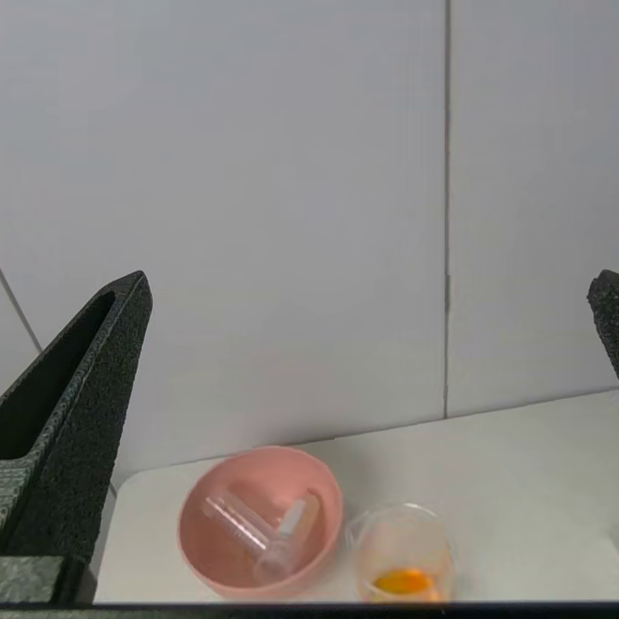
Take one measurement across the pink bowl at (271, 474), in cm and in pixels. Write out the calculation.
True size ≈ 14.7 cm
Edges: (179, 522), (340, 522)
Size in pixels = 340 - 179 = 161 px
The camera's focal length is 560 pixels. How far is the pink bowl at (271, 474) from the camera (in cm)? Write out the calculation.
Depth = focal length * true size / size in pixels = 560 * 14.7 / 161 = 51.1 cm
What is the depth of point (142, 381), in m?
0.57
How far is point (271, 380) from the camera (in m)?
0.59
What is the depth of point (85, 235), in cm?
47.2
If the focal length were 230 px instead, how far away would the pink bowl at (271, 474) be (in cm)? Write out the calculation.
Depth = focal length * true size / size in pixels = 230 * 14.7 / 161 = 21.0 cm
